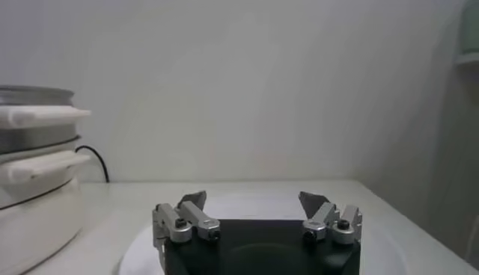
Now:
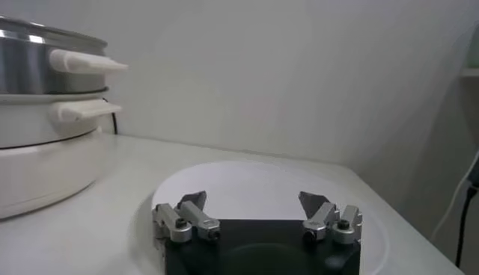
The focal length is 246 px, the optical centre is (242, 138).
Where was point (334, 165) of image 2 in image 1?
[341, 180]
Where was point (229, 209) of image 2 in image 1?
hidden
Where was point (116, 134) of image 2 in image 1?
[106, 181]
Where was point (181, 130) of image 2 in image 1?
[173, 167]
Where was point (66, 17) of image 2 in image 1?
[47, 73]
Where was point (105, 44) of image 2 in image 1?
[69, 93]
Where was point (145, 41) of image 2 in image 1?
[125, 83]
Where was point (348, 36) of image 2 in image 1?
[328, 45]
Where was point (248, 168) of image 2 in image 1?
[241, 199]
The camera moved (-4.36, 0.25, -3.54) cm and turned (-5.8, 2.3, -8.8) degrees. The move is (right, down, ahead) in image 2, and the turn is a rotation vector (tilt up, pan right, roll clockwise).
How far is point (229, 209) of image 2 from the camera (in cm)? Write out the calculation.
Same point in image 1: hidden, so can't triangulate
Depth by eye ≈ 36.7 cm
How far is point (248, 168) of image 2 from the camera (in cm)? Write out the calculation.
Same point in image 1: (241, 199)
Lens distortion: small
Corrected for the turn = (241, 199) rotated by (5.8, -2.3, 8.8) degrees = (224, 172)
Disparity in x = 224 − 248 = -24 px
Pixels from centre = 224 − 242 = -18 px
Depth = (focal length × move right − pixels from centre × move ahead) ÷ disparity = (246 × (-4.36) − (-18) × (-3.54)) ÷ (-24) = (-1072.56 − 63.72) ÷ (-24) = -1136.28 ÷ (-24) = 47.3 cm
